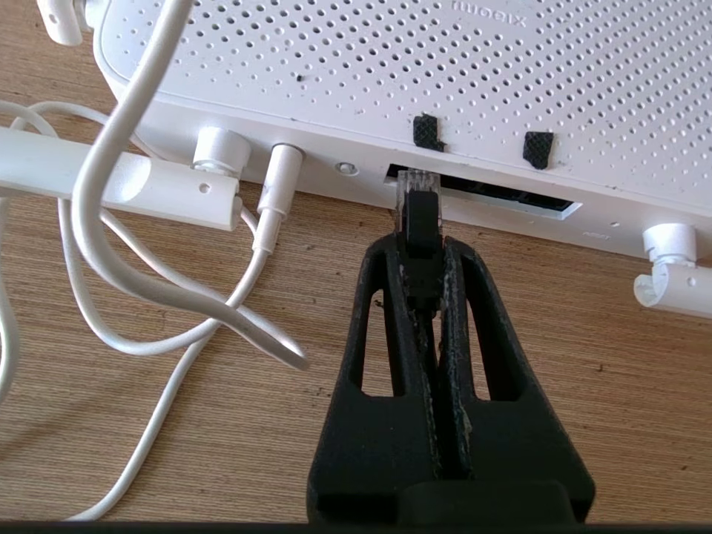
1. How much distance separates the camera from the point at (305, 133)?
127mm
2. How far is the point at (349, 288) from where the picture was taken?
152mm
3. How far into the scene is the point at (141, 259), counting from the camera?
149mm
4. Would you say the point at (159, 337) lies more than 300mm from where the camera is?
No
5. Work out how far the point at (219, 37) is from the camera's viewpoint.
132mm
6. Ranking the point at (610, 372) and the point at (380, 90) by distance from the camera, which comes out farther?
The point at (610, 372)
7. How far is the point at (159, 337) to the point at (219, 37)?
85mm
